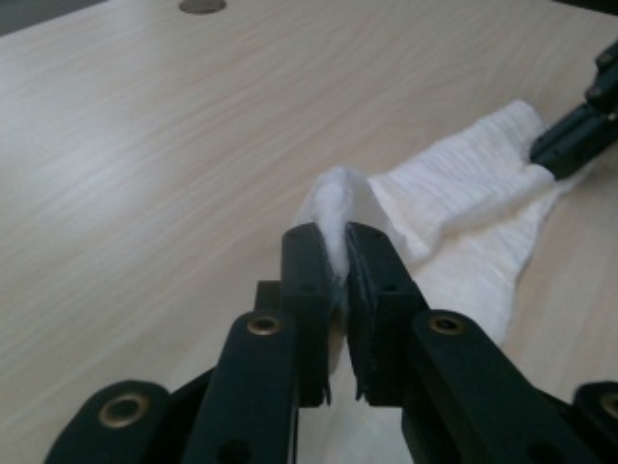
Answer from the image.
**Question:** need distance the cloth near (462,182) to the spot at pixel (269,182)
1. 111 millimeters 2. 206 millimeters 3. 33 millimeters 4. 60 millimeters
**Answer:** 1

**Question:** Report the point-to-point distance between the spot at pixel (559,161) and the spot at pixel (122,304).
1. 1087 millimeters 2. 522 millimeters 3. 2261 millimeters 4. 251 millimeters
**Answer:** 4

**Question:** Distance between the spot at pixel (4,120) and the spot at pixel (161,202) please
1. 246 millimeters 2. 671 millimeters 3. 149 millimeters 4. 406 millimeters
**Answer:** 3

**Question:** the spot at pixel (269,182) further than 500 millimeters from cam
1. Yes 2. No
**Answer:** 2

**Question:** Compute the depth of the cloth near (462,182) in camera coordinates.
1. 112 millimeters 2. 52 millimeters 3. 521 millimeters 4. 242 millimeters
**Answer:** 4

